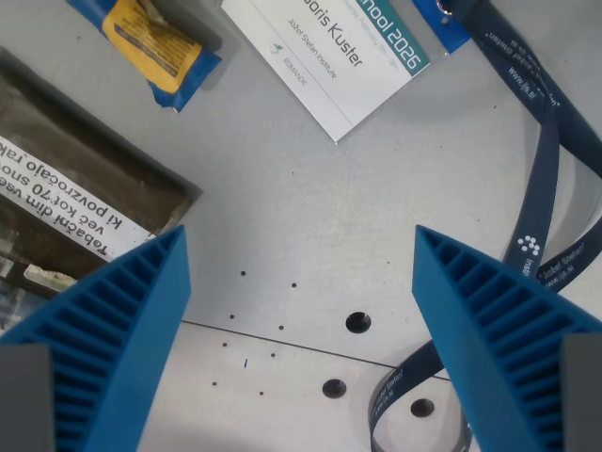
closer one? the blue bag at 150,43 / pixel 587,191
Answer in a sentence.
The blue bag at 150,43 is the nearer one.

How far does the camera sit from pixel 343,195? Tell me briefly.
36.4 cm from the camera.

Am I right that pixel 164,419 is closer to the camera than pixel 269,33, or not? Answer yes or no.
No.

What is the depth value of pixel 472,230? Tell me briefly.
Close to 37.6 cm.

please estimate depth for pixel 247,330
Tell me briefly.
Close to 40.8 cm.

